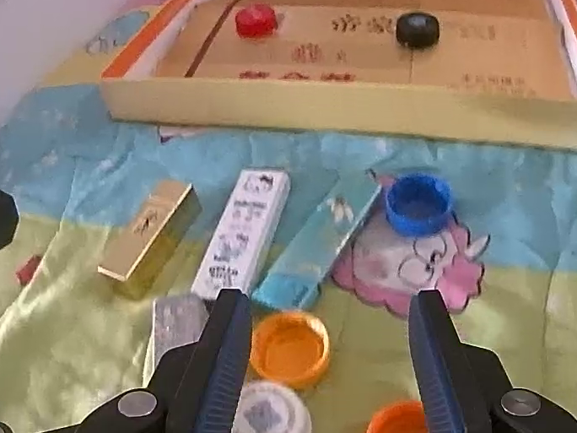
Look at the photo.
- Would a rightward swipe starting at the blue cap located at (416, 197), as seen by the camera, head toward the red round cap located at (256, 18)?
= no
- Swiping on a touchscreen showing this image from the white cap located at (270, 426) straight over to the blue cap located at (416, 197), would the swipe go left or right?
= right
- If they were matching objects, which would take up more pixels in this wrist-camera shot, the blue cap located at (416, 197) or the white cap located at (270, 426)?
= the white cap
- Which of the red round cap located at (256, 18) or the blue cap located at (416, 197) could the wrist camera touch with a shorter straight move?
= the blue cap
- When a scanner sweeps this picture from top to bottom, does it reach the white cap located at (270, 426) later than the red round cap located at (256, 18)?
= yes
